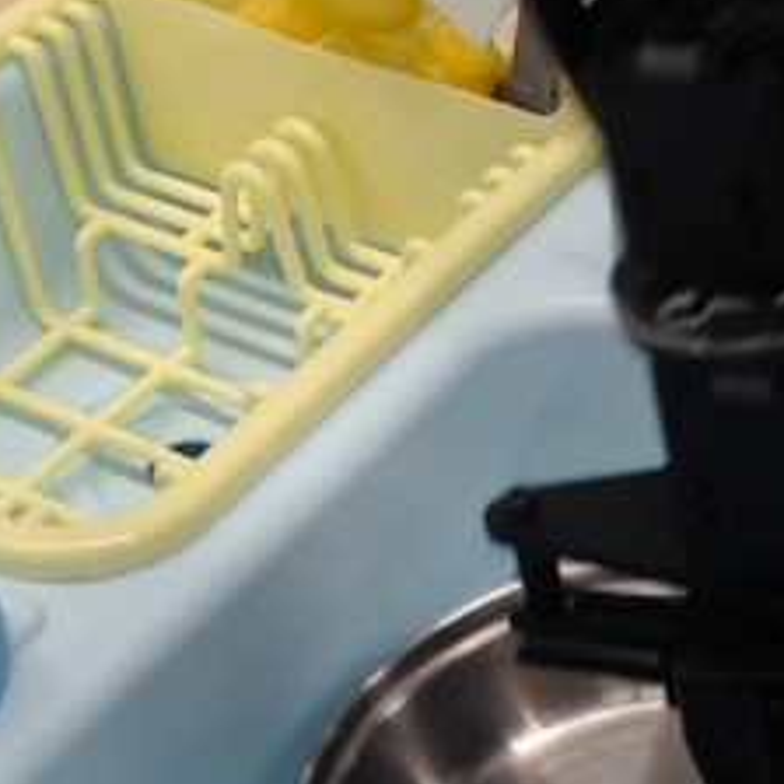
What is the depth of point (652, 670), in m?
0.330
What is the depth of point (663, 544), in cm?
31.2
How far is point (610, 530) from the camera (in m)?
0.317
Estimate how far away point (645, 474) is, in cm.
32.7
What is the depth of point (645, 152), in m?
0.263
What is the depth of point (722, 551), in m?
0.299
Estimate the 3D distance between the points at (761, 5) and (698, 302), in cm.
3.8
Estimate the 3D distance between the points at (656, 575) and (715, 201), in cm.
6.6
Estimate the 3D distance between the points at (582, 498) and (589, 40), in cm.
7.8
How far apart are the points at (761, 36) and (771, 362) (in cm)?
3.9
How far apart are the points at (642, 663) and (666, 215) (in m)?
0.085
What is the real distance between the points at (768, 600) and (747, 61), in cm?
8.0
